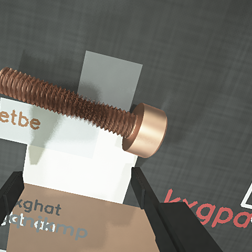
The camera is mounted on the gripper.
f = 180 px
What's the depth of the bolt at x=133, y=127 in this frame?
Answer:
12.7 centimeters
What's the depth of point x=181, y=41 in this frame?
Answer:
14.5 centimeters
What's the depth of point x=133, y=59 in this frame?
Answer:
14.3 centimeters
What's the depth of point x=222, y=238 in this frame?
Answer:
20.1 centimeters
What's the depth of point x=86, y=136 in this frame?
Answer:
15.2 centimeters
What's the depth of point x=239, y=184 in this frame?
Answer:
18.7 centimeters
